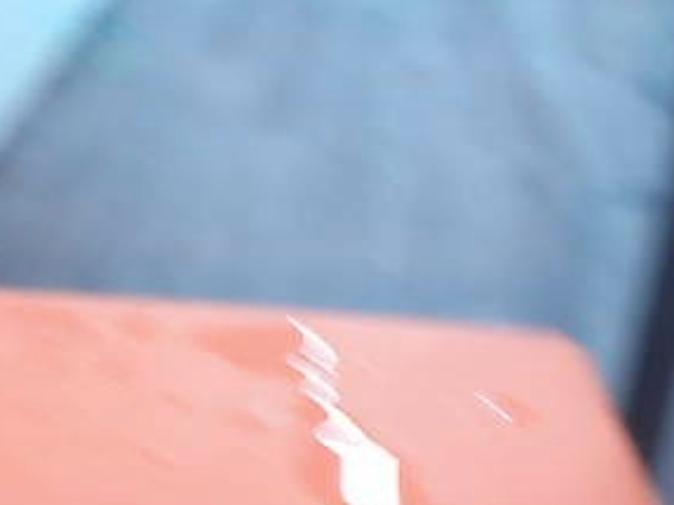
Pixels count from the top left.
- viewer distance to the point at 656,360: 605 mm
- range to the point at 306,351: 491 mm
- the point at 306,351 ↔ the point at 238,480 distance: 95 mm
